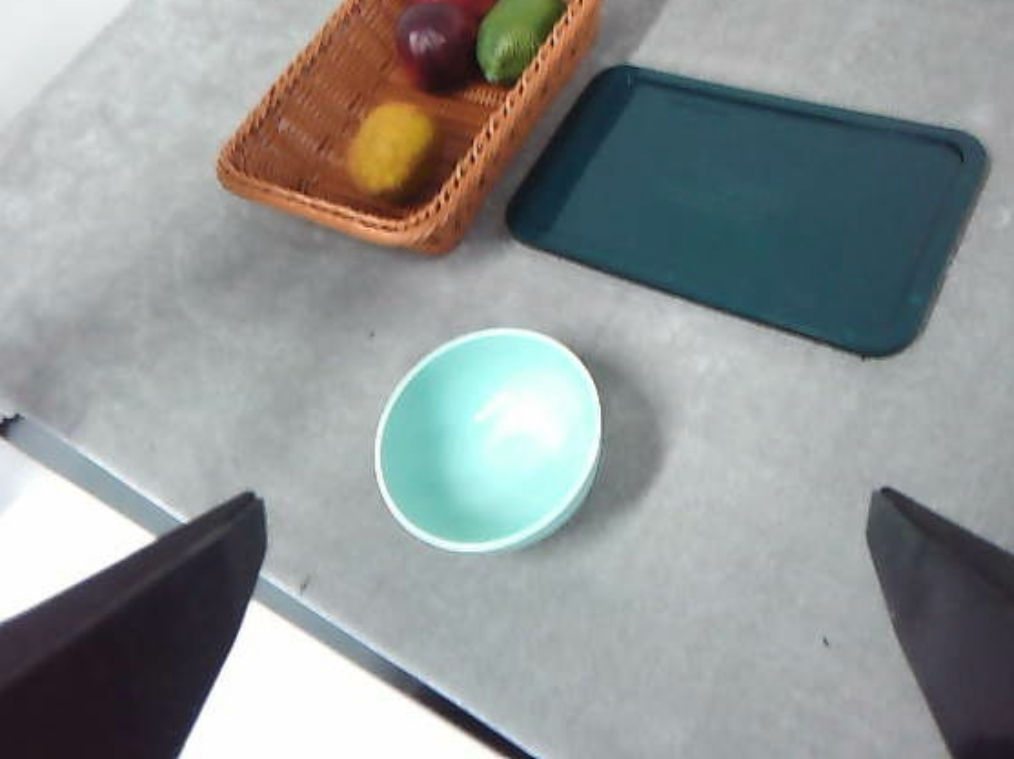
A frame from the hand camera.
Along its longest axis, how long is the dark tray? Give it in inches. 10.6 inches
Okay, the wicker basket versus the bowl at (488, 430): which one's closer to the camera? The bowl
If you measured straight from the wicker basket at (283, 159) to the bowl at (488, 430) with a ruler, what would you get? Give it in inches. 10.7 inches
